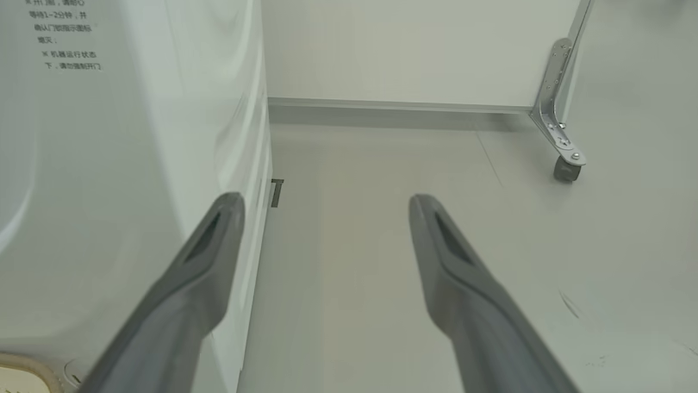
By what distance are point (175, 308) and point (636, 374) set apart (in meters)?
0.625

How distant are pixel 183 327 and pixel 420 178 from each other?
0.754 m

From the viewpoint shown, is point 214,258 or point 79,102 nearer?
point 214,258

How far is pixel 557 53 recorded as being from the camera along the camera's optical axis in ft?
2.669

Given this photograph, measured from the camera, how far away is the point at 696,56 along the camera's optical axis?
136.8 cm

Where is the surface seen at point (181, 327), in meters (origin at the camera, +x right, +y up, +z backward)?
(-0.026, -0.021, -0.067)

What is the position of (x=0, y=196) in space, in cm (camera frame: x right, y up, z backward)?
(-22.7, -0.1, -25.5)

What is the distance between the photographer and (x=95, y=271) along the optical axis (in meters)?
0.287

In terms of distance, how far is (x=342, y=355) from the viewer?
52.1 centimetres

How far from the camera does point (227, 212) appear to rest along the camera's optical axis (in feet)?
0.298

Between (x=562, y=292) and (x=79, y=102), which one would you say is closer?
(x=79, y=102)

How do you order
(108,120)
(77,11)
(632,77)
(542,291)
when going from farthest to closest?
(632,77)
(542,291)
(108,120)
(77,11)

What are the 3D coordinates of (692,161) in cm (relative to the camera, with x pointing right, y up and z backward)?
(69.0, 7.1, -89.9)

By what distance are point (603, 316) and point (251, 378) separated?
18.16 inches

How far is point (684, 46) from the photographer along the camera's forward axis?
142.6cm

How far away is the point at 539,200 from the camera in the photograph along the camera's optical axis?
0.779 meters

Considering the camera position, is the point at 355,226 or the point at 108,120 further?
the point at 355,226

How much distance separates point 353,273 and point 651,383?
0.371 m

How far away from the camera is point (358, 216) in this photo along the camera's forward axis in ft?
2.335

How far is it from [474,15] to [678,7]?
1627 millimetres

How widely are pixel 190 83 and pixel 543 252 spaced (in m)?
0.595

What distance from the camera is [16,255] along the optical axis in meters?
0.271

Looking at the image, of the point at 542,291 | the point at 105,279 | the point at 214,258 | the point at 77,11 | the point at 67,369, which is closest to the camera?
the point at 214,258
